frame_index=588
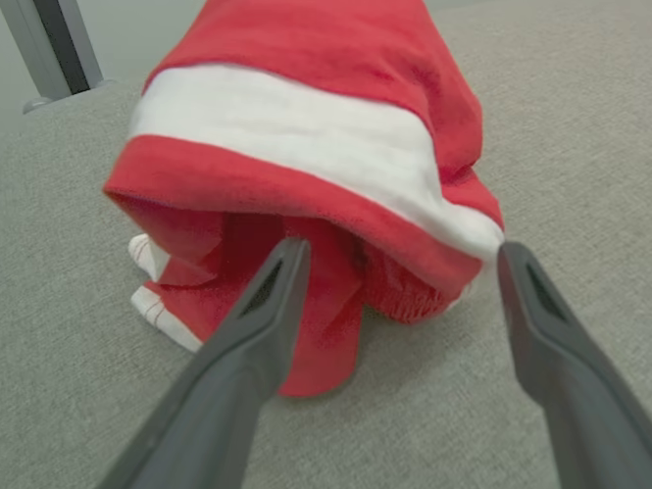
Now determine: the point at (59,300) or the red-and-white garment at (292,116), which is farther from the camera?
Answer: The point at (59,300).
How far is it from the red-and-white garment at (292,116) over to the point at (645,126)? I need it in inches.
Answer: 10.7 inches.
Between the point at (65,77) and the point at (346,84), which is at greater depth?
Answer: The point at (65,77).
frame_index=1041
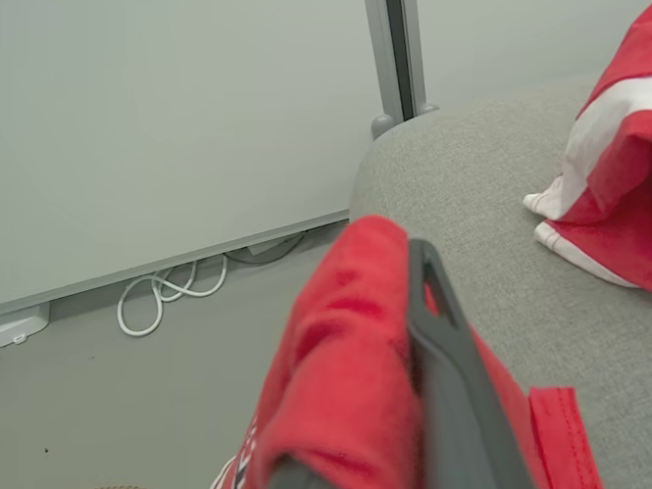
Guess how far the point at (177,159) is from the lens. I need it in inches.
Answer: 30.5 inches.
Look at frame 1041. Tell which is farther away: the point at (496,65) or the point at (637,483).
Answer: The point at (496,65).
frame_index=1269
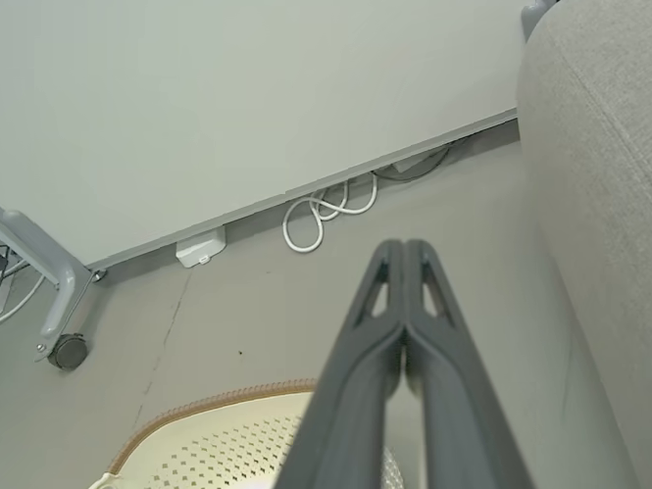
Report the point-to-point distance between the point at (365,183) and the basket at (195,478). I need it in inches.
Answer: 22.5 inches.
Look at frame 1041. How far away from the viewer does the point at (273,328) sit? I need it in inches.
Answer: 31.2 inches.
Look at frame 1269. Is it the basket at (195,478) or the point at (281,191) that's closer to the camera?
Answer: The basket at (195,478).
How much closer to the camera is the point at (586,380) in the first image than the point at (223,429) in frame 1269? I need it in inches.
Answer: 18.4 inches.
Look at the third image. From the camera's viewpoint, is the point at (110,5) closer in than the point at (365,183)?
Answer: Yep.
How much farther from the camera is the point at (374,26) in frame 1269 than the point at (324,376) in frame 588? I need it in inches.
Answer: 20.0 inches.
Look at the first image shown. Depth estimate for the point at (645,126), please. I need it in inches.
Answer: 10.9 inches.
